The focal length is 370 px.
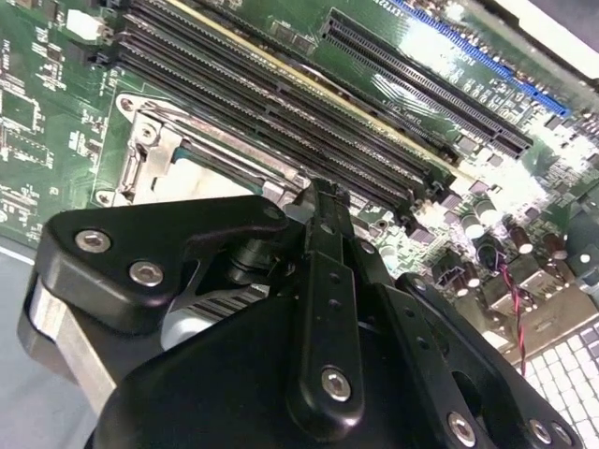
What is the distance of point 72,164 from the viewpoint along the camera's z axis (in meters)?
0.18

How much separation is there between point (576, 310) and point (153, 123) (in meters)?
0.20

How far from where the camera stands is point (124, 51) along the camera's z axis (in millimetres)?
140

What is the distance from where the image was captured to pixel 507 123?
137mm

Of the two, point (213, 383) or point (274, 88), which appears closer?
point (213, 383)

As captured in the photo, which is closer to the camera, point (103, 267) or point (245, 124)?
point (103, 267)

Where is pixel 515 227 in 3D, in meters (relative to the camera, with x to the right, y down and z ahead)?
(0.102, 0.002, 0.172)

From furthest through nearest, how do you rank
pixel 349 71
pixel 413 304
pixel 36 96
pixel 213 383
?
pixel 36 96, pixel 349 71, pixel 413 304, pixel 213 383

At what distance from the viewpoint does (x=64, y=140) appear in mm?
172

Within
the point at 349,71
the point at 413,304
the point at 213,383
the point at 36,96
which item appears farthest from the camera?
the point at 36,96

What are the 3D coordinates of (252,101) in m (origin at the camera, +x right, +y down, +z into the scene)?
(-0.018, -0.049, 0.149)

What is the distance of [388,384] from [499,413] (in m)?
0.03

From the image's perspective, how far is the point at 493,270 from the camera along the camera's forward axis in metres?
0.17

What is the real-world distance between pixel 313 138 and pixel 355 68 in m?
0.03

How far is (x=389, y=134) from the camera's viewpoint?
15.1cm

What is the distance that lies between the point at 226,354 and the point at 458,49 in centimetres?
12.8

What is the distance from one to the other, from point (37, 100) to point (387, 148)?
153 millimetres

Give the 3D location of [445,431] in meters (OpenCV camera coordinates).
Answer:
(0.025, 0.035, 0.062)

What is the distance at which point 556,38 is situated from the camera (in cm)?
6.7

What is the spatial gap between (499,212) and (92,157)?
0.628 feet

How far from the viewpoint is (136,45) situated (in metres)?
0.14

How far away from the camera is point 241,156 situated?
0.16 metres

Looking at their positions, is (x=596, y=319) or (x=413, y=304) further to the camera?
(x=596, y=319)
